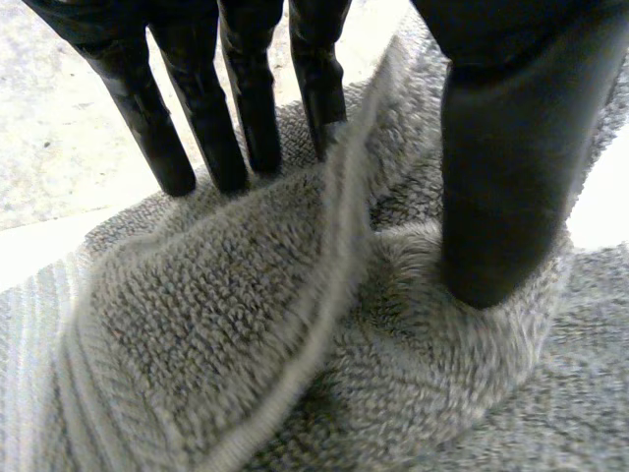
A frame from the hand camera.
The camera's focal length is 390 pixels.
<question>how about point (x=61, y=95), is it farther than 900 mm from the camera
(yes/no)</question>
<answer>No.</answer>
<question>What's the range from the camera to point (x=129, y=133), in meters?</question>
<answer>Point (x=129, y=133) sits about 0.539 m away.</answer>
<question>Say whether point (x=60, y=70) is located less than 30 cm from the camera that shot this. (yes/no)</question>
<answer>No.</answer>
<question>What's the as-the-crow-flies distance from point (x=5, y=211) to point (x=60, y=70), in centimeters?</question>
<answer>Roughly 19.7 cm.</answer>
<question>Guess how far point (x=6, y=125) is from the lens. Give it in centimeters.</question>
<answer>47.9 cm from the camera.</answer>
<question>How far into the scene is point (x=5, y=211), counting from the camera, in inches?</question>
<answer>About 19.7 in from the camera.</answer>
